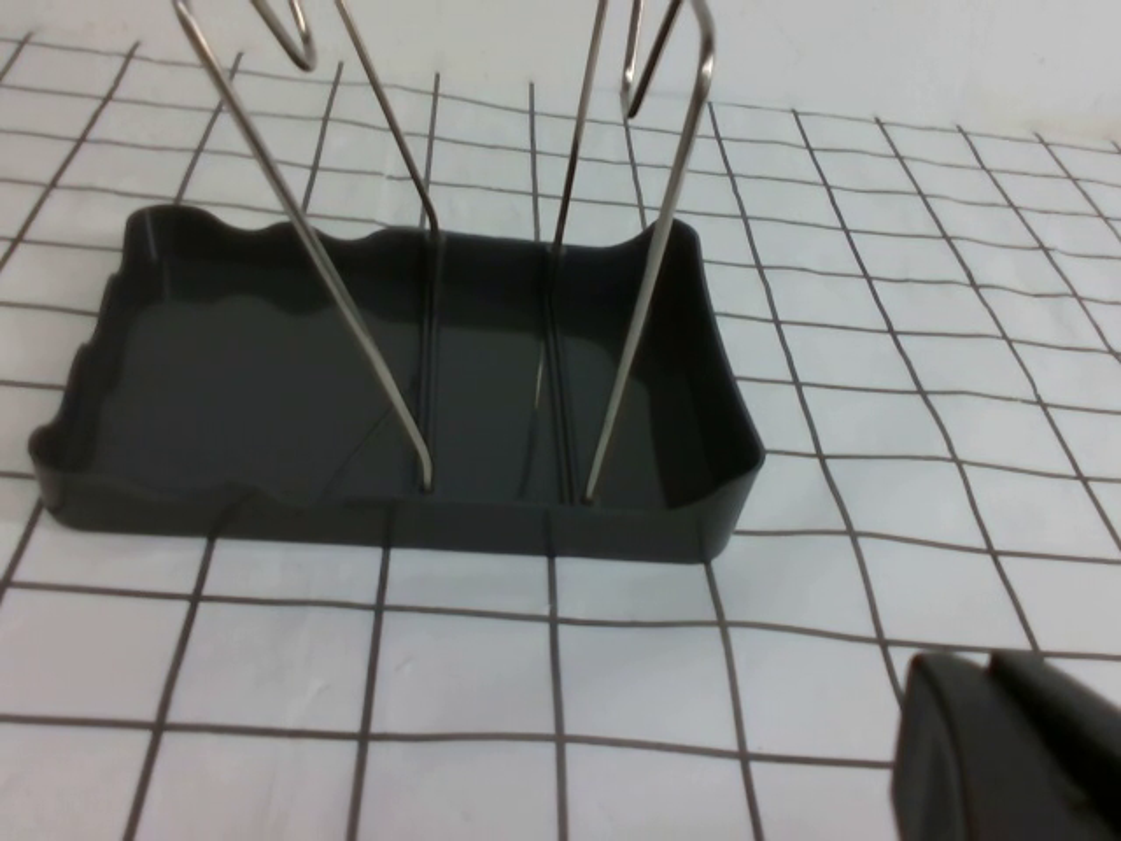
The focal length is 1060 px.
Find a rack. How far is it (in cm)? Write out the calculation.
Position in the image: (230, 351)
Edge pixels: (112, 280), (703, 280)
Apparent size = 703 - 112 = 591 px
Actual size: about 21.1 cm
Distance = focal length * actual size / apparent size = 1060 * 21.1 / 591 = 37.8 cm
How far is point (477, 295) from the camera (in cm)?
41.0
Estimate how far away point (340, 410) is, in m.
0.354
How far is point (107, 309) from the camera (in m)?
0.360
